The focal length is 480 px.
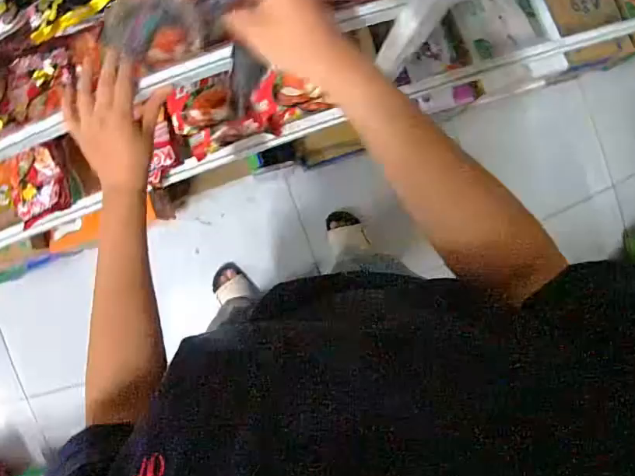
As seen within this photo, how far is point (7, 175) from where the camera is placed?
69.6 cm

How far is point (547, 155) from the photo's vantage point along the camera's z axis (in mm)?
1415

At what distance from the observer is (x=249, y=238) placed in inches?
49.60

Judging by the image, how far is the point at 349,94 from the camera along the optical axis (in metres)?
0.300

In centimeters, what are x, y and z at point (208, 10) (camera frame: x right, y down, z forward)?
(-6.8, -14.2, 27.1)

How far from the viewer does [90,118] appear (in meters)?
0.383

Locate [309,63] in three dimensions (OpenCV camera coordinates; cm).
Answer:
(-0.5, -11.2, 29.3)

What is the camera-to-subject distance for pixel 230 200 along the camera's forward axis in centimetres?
124.5

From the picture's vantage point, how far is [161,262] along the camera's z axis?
126.7 cm

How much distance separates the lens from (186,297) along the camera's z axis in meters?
1.275

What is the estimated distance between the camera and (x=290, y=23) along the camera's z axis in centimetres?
27.9
